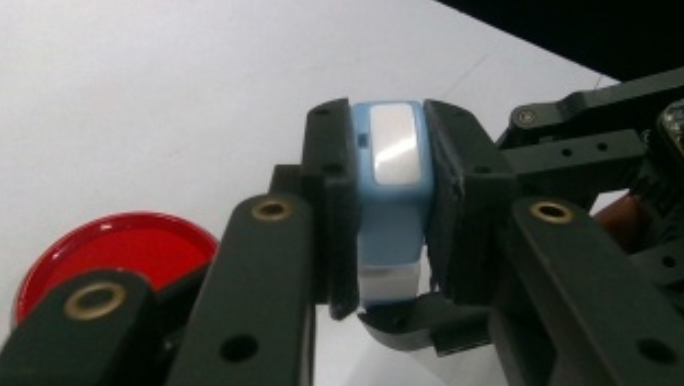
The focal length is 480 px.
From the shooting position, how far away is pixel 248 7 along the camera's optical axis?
0.383 m

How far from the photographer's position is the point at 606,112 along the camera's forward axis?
0.143 meters

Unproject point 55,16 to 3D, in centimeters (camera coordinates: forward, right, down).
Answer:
(31.9, -19.1, -11.8)

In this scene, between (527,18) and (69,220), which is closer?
(69,220)

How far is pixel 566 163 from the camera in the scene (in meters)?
0.138

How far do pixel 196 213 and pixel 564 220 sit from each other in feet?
0.620

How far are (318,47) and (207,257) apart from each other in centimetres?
21.5

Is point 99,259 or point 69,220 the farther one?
point 69,220

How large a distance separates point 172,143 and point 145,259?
0.282ft

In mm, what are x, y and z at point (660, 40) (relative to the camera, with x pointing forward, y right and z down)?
(653, 451, -215)

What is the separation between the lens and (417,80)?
357mm

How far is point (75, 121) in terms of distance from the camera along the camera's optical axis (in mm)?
258

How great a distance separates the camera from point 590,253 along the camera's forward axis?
6.8 centimetres

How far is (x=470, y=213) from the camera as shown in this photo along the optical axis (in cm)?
8.3

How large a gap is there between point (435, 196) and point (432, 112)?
2.1 cm

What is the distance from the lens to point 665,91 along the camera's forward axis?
0.139 m

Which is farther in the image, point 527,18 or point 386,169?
point 527,18
